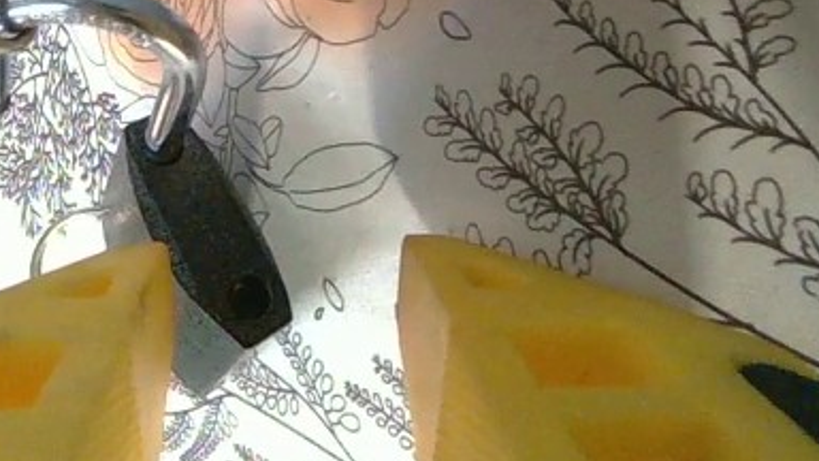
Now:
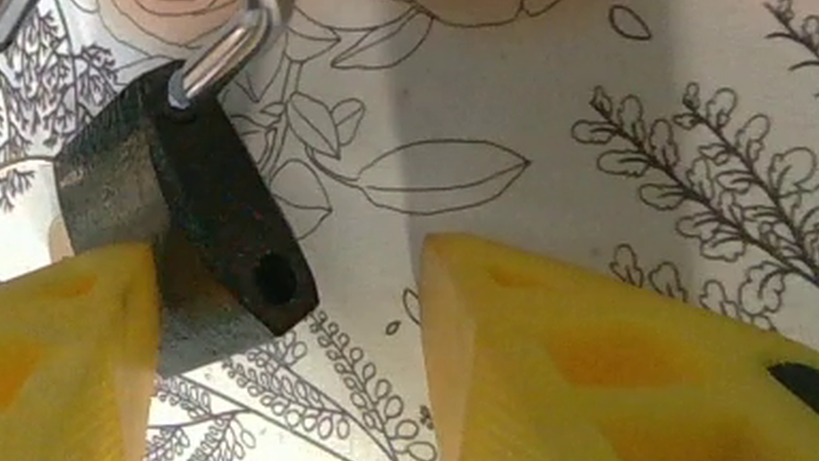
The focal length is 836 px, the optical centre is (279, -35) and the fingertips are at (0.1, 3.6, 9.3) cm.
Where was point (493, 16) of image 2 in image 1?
[360, 32]
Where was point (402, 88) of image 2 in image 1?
[305, 103]
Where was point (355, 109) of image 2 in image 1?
[276, 125]
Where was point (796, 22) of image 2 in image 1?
[574, 8]
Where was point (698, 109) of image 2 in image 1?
[511, 96]
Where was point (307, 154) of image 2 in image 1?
[248, 168]
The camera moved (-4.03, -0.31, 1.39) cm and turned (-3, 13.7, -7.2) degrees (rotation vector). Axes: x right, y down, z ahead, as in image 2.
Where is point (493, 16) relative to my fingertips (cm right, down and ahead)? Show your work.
In image 1: (360, 32)
Lens distortion: small
Corrected for the turn = (360, 32) rotated by (3, -13.7, 7.2) degrees = (153, -15)
Parallax in x = 153 - 493 = -340 px
Pixels from centre = 153 - 279 = -126 px
Depth = (focal length × move right - pixels from centre × move ahead) / parallax = (836 × (-4.03) - (-126) × 1.39) / (-340) = (-3369.08 - (-175.14)) / (-340) = -3193.94 / (-340) = 9.4 cm
Right of the camera = (x - centre x) × depth / focal length = (493 - 279) × 9.4 / 836 = 2.4 cm
Down from the camera = (y - centre y) × depth / focal length = (16 - (-35)) × 9.4 / 836 = 0.6 cm
Offset = (right, down, depth) - fingertips = (2.4, 0.6, 9.4) - (0.1, 3.6, 9.3) = (2.3, -3.0, 0.1) cm
Would closing now pinch that exact spot? no
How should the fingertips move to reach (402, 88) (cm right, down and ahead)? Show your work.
In image 1: (305, 103)
Lens distortion: small
Corrected for the turn = (305, 103) rotated by (3, -13.7, 7.2) degrees = (88, 50)
Parallax in x = 88 - 402 = -314 px
Pixels from centre = 88 - 279 = -191 px
Depth = (focal length × move right - pixels from centre × move ahead) / parallax = (836 × (-4.03) - (-191) × 1.39) / (-314) = (-3369.08 - (-265.49)) / (-314) = -3103.59 / (-314) = 9.9 cm
Right of the camera = (x - centre x) × depth / focal length = (402 - 279) × 9.9 / 836 = 1.5 cm
Down from the camera = (y - centre y) × depth / focal length = (88 - (-35)) × 9.9 / 836 = 1.5 cm
Offset = (right, down, depth) - fingertips = (1.5, 1.5, 9.9) - (0.1, 3.6, 9.3) = (1.4, -2.1, 0.6) cm
Would closing now pinch that exact spot? maybe
